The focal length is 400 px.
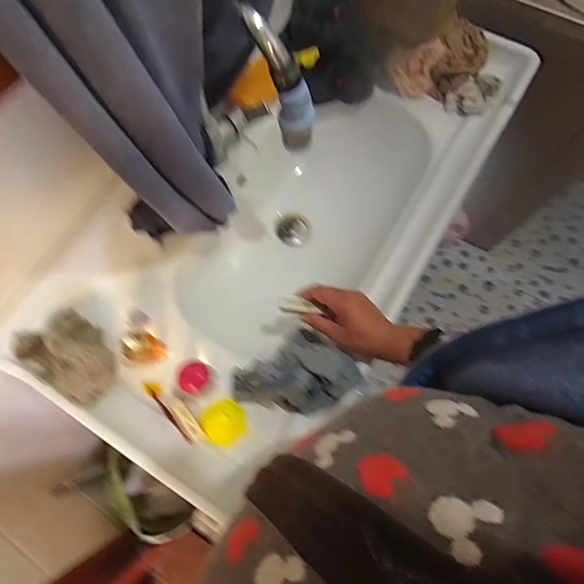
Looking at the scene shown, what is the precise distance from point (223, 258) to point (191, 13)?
41.5cm

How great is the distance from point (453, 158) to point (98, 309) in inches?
25.26

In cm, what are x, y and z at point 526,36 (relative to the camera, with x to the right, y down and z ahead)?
(45.8, -49.9, 77.1)

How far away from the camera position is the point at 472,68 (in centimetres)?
68.8

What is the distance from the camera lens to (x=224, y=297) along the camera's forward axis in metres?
0.715

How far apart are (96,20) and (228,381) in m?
0.466

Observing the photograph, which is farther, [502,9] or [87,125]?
[502,9]

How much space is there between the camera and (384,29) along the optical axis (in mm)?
703

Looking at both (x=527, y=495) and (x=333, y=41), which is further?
(x=333, y=41)

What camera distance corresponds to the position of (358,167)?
2.457 feet

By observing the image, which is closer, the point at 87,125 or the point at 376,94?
the point at 87,125

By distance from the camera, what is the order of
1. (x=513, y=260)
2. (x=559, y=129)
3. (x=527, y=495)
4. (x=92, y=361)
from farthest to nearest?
(x=513, y=260)
(x=559, y=129)
(x=92, y=361)
(x=527, y=495)

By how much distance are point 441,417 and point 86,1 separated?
1.133 feet

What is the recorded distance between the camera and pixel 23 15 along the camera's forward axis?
0.749ft

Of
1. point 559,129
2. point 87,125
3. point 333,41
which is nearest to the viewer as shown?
point 87,125

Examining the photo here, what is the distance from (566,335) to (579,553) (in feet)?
0.405

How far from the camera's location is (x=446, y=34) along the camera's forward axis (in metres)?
0.663

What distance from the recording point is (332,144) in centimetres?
75.6

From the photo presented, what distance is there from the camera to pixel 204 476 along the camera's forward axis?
0.545 meters

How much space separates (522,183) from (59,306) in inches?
50.43

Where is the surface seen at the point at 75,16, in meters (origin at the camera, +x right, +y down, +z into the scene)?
(-0.142, -0.181, 0.255)

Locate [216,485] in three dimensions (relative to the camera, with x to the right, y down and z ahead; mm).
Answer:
(-101, 257, 541)

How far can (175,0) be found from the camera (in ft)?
1.141
